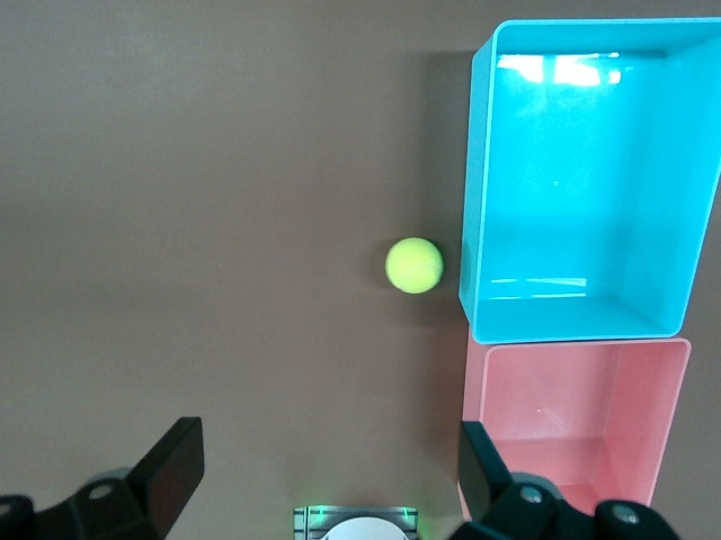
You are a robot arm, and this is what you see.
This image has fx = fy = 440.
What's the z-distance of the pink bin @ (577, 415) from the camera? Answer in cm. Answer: 64.4 centimeters.
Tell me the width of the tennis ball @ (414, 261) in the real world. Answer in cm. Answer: 6.7 centimeters.
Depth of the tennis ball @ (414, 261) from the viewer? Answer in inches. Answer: 19.9 inches.
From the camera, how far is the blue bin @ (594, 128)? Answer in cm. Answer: 51.4 centimeters.
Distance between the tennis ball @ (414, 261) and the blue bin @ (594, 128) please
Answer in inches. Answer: 10.6 inches.
